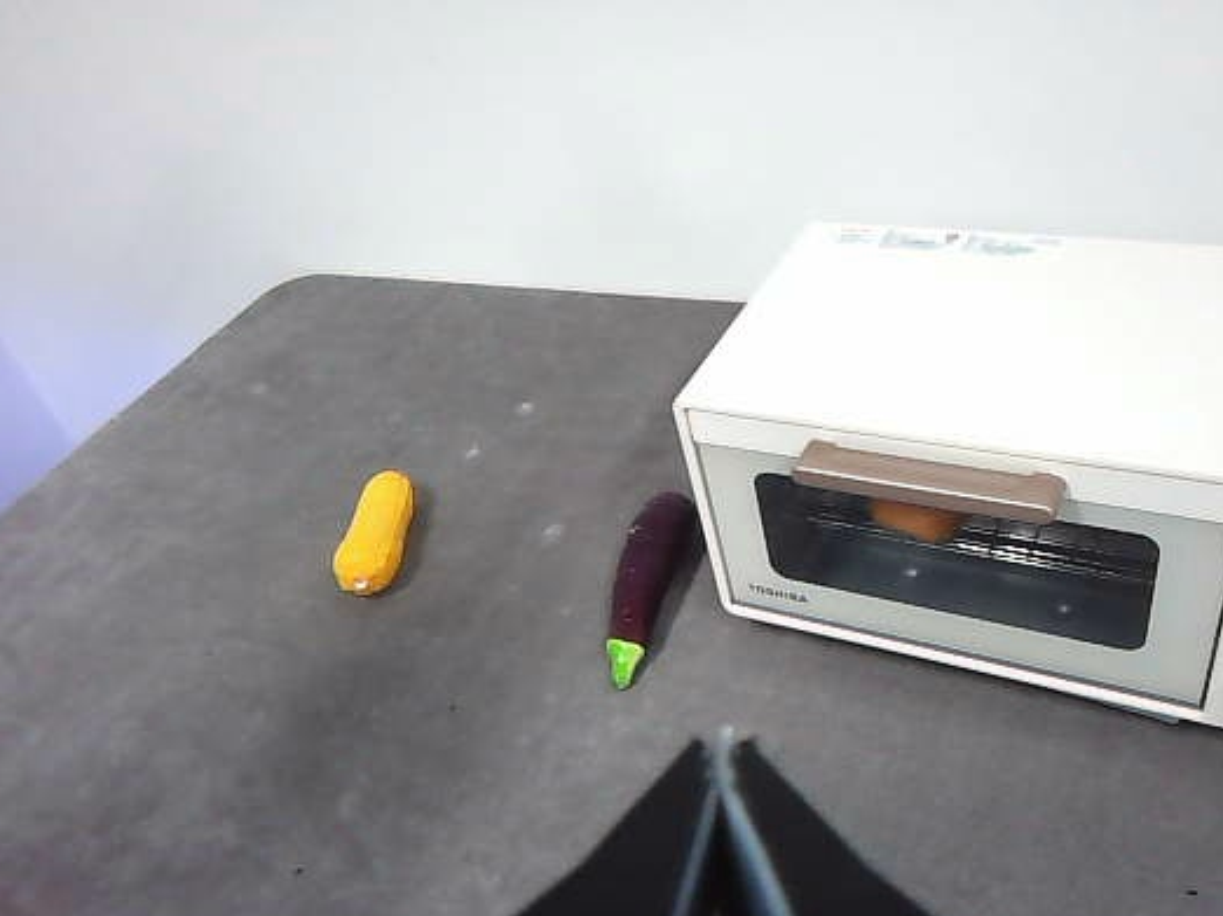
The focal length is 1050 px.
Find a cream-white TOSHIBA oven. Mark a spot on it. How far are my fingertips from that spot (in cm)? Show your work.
Where the fingertips would meet: pixel (737, 812), depth: about 12.3 cm
Cream-white TOSHIBA oven: pixel (1081, 467), depth: about 50.5 cm
Forward = object depth - fingertip depth = 50.5 - 12.3 = 38.2 cm
Right of the fingertips: about 16.7 cm
Down from the fingertips: about -7.3 cm
Total distance = sqrt(forward^2 + right^2 + down^2) = sqrt(38.2^2 + 16.7^2 + (-7.3)^2) = 42.3 cm
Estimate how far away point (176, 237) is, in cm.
123.1
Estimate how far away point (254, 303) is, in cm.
116.4
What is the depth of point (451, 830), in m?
0.642
